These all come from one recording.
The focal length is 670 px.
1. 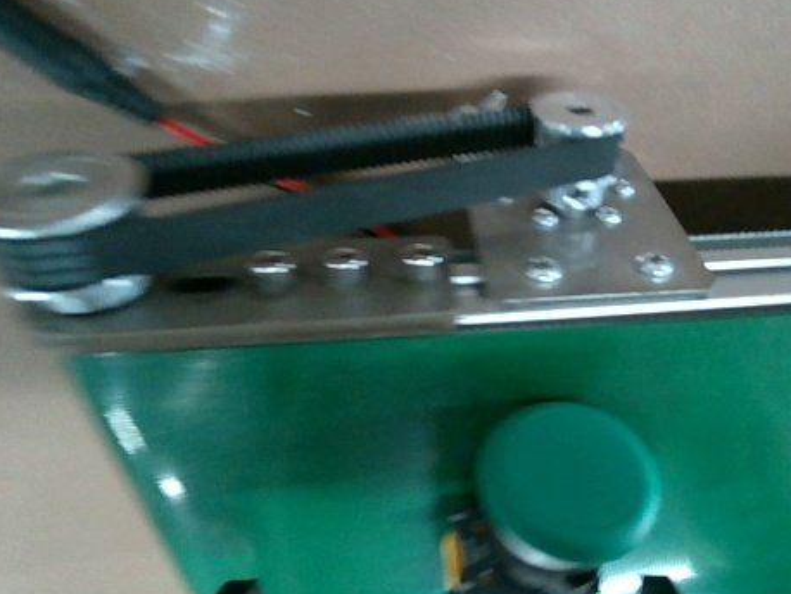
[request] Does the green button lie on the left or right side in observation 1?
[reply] right
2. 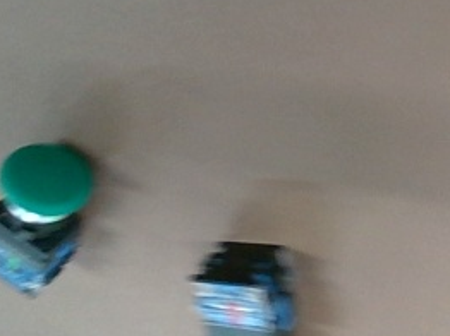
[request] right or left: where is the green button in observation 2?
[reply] left
